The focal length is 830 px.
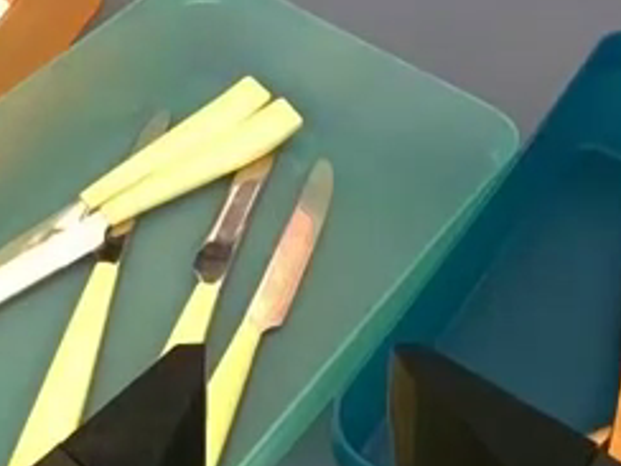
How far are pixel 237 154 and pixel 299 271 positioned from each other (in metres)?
0.071

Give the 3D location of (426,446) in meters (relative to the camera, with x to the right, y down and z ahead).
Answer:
(0.012, 0.024, 0.093)

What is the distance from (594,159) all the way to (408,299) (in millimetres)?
175

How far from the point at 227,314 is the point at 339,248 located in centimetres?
6.3

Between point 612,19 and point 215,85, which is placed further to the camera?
point 612,19

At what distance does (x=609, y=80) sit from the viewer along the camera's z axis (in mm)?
411

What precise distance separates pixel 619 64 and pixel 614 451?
0.179 metres

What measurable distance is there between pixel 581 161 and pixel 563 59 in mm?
81

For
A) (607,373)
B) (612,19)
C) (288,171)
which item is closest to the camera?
(607,373)

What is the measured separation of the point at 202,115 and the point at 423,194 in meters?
0.117

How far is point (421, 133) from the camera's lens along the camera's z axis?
1.319 ft

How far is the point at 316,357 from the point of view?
0.353 m

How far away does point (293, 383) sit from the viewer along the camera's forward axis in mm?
345

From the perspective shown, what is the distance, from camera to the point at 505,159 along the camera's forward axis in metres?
0.341

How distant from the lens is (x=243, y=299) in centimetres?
36.6

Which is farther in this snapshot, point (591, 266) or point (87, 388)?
point (591, 266)

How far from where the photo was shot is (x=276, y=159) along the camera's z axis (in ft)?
1.367

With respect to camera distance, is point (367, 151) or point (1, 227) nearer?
point (1, 227)

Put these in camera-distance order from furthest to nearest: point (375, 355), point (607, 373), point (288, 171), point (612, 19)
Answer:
point (612, 19) → point (288, 171) → point (607, 373) → point (375, 355)

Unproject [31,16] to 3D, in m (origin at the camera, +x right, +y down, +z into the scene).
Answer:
(-0.141, -0.109, 0.402)

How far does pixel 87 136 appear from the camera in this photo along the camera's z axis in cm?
40.7

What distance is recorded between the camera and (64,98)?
381 millimetres

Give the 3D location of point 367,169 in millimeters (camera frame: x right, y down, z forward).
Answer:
(27, -32, 418)
